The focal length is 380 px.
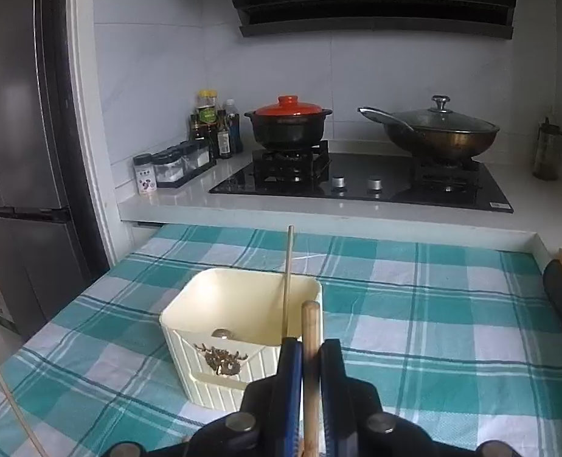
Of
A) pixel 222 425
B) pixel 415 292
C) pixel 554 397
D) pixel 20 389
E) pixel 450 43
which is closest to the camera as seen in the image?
pixel 222 425

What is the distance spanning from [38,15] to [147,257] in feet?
2.488

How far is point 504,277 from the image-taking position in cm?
60.2

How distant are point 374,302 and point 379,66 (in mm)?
889

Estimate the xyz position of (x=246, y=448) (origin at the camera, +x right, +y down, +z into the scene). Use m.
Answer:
(-0.008, 0.049, 0.073)

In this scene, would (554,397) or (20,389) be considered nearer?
(554,397)

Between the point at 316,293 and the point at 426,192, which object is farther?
the point at 426,192

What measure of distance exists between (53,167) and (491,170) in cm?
132.4

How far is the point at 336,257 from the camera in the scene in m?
0.724

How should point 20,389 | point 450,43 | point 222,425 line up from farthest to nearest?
point 450,43
point 20,389
point 222,425

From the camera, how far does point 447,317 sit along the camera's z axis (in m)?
0.527

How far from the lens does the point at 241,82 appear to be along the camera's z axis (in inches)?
51.99

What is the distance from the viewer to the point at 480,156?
44.73 inches

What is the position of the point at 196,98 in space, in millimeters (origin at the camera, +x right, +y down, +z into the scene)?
(-316, -479, 1297)

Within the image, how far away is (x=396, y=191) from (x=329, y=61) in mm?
597

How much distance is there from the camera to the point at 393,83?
1.152 meters

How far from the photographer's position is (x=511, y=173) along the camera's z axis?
1.003 metres

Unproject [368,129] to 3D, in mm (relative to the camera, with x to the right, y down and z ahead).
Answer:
(300, -347, 1243)

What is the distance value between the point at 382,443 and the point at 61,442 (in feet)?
1.543

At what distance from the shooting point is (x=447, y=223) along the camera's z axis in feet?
2.307

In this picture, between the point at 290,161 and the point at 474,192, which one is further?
the point at 290,161

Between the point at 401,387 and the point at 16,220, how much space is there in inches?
53.57

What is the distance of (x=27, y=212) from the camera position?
3.543 ft
